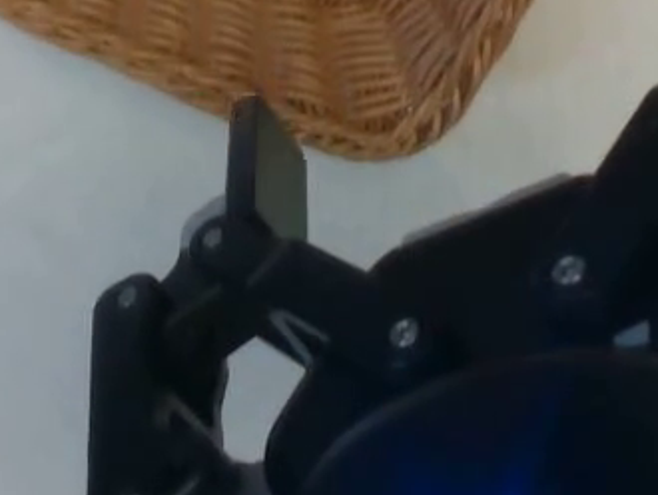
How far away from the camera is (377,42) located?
43.3 cm

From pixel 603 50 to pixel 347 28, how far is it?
9.8cm

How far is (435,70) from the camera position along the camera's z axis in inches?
16.04

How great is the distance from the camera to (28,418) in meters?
0.590

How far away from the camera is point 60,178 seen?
508 mm

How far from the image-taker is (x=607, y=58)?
1.496 ft

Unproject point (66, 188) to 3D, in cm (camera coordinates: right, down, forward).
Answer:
(-11.1, -2.5, 51.1)

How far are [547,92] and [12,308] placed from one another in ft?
0.845

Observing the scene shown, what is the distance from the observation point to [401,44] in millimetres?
426

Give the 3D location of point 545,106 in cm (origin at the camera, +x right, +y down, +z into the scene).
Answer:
(8.4, -5.5, 47.0)

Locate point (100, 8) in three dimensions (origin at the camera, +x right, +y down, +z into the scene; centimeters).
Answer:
(-7.7, -8.0, 40.4)

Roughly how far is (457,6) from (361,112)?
50mm

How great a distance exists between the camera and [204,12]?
16.61 inches

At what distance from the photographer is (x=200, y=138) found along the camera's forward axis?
49.1 cm

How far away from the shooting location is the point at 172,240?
0.522 m
